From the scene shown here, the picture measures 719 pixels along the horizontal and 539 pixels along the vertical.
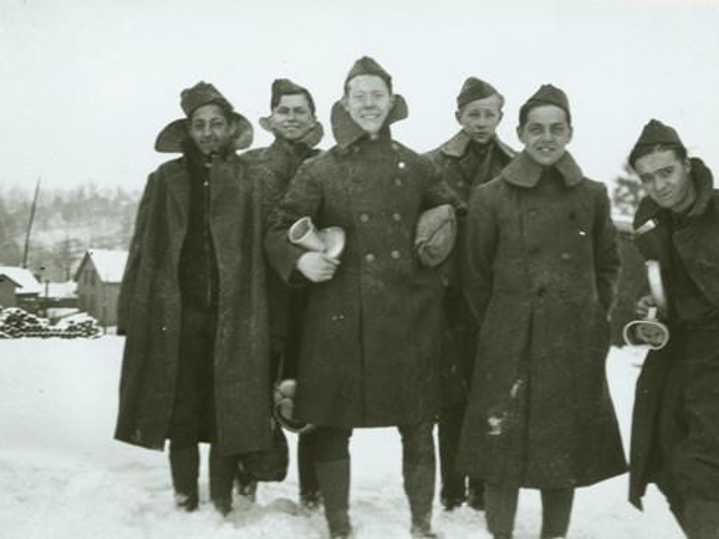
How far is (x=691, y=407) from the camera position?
3.29 metres

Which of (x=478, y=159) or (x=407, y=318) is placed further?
(x=478, y=159)

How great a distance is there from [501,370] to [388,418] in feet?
1.76

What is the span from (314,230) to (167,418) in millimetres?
1299

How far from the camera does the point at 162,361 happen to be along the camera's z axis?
160 inches

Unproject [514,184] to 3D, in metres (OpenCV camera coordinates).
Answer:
(0.70, -0.38, 3.57)

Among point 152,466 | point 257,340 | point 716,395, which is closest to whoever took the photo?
point 716,395

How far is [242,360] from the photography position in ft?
12.6

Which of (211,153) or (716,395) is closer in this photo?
(716,395)

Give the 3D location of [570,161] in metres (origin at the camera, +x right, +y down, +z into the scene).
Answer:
(0.96, -0.49, 3.62)

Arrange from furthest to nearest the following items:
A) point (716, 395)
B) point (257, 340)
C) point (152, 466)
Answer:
1. point (152, 466)
2. point (257, 340)
3. point (716, 395)

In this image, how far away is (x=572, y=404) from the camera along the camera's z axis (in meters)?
3.42

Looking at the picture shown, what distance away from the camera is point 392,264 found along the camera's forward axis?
11.7ft

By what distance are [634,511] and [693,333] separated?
4.93ft

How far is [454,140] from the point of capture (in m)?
4.49

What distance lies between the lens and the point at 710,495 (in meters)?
3.16

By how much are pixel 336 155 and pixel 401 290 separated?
706 mm

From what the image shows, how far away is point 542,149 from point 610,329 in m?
0.86

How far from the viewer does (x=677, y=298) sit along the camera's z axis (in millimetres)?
3413

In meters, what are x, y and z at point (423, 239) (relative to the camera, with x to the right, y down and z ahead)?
(0.29, -0.14, 3.57)

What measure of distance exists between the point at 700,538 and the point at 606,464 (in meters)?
0.48

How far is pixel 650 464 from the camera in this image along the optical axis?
3516mm

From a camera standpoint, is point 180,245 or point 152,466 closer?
point 180,245
